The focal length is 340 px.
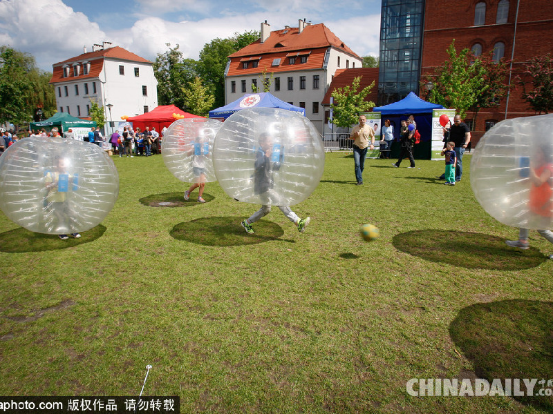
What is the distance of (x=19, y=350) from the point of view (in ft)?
10.1

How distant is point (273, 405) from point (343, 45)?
2179 inches

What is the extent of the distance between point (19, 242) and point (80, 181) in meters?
2.07

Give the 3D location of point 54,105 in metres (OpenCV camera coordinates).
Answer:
(-32.50, -14.89, 51.15)

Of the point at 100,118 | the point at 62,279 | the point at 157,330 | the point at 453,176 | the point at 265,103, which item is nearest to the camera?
the point at 157,330

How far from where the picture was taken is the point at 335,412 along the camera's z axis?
7.74 feet

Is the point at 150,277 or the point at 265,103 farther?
the point at 265,103

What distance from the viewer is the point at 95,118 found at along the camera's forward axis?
44.0 m

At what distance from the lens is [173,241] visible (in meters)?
5.81

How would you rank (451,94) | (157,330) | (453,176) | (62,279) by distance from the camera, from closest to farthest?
(157,330) → (62,279) → (453,176) → (451,94)

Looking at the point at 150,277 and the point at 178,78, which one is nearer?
the point at 150,277

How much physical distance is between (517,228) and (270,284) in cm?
489

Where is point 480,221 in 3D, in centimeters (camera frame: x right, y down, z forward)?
(394, 29, 646)

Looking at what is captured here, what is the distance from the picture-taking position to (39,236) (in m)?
6.21

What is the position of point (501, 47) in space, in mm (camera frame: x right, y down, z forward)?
(20988, -14861, 31175)

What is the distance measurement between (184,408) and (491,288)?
11.7ft

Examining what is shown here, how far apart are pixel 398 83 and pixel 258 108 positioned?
3380 centimetres

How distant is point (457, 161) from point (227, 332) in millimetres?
9917

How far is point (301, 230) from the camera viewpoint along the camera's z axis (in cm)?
582

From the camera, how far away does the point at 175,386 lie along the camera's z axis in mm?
2613

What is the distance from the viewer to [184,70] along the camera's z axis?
6056cm

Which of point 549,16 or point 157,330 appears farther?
point 549,16

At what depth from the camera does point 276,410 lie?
2376 millimetres
